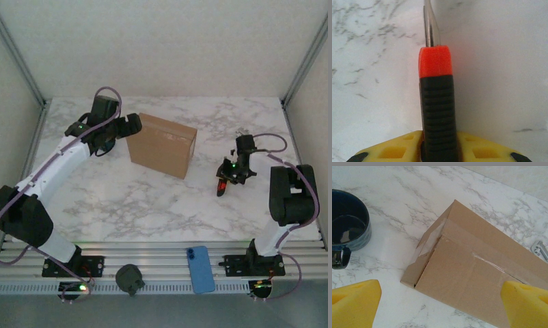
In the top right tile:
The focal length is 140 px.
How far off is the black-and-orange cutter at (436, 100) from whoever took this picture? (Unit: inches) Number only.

2.5

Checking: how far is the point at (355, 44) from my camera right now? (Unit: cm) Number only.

10.1

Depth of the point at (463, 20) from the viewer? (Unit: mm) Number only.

70

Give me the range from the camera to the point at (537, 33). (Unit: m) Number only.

0.061

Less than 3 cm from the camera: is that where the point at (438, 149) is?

no

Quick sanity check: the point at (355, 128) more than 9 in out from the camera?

no

